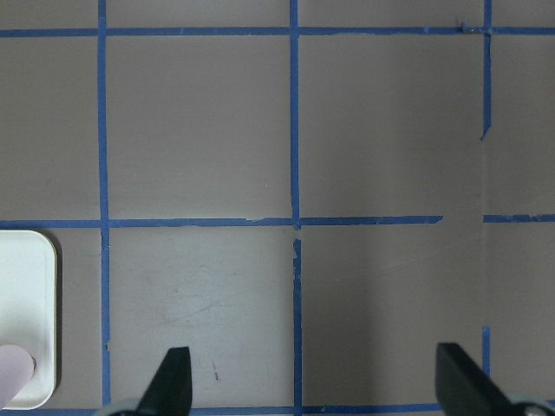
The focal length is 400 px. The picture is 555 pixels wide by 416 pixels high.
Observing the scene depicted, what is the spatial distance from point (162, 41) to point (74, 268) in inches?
12.03

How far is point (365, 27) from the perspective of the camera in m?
0.507

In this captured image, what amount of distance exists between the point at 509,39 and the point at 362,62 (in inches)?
7.53

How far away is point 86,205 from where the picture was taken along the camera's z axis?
503mm

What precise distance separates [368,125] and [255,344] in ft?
1.025

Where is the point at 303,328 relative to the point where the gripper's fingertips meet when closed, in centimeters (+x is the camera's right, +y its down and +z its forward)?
(1.7, 9.4, 34.9)

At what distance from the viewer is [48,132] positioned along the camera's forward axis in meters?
0.501

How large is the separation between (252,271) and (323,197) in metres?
0.129

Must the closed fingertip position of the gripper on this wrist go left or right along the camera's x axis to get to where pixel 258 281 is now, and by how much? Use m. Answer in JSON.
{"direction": "left", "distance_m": 0.039}

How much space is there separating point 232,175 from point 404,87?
0.800ft

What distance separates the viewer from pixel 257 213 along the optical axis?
1.663ft

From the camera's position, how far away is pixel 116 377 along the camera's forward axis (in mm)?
506

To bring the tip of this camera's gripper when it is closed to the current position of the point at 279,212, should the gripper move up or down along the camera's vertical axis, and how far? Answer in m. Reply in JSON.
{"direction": "up", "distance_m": 0.053}

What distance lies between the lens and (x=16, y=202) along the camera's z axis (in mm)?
502

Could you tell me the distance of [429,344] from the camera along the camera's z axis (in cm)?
51.2

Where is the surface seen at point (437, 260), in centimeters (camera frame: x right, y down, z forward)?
(20.0, 6.5, 51.1)

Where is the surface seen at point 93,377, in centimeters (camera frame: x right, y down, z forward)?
(-23.5, 21.2, 50.6)

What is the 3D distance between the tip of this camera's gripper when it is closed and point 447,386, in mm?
51

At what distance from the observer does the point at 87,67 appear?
50.1 cm

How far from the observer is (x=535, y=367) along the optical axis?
515 mm

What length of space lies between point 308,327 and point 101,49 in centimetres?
43.5

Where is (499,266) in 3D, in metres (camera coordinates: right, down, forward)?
(0.280, 0.073, 0.513)
